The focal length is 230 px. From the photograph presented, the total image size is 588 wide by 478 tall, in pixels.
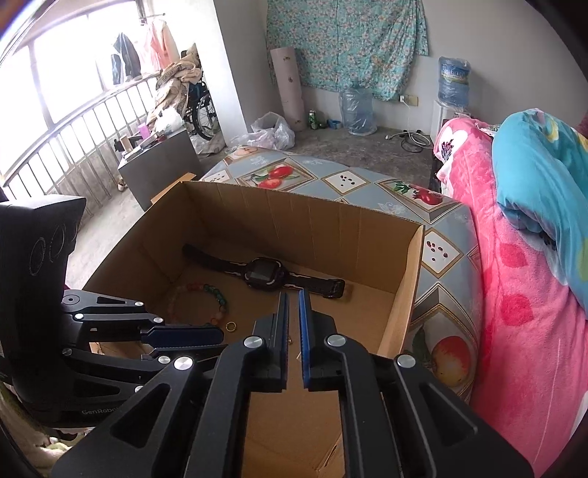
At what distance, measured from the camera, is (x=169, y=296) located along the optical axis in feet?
0.939

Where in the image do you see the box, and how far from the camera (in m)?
(313,228), 0.232 m

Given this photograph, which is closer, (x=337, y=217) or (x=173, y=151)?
(x=337, y=217)

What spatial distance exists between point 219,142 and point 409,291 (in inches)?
82.02

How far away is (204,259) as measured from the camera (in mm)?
311

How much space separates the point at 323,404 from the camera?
17.7 centimetres

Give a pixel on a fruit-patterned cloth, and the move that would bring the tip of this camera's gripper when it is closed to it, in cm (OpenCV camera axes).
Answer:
(330,180), offset (7.2, -15.5, 28.1)

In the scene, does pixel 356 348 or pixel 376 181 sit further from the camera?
pixel 376 181

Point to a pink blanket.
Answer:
(514,313)

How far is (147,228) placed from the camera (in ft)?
0.810

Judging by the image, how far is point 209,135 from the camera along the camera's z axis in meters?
1.937

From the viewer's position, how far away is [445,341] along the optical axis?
0.183 metres

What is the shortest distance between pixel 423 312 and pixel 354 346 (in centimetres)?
19.2

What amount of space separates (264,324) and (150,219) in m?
0.239

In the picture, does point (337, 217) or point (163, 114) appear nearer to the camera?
point (337, 217)

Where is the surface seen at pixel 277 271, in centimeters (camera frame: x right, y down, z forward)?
(-1.7, 3.5, 27.3)

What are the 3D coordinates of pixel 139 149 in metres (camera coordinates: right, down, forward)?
(-1.045, -0.648, 1.200)

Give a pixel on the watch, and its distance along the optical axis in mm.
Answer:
(263, 274), 274 mm

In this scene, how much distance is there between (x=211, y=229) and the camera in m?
0.333

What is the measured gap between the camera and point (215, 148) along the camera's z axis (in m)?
1.811

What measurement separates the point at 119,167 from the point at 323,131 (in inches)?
64.62
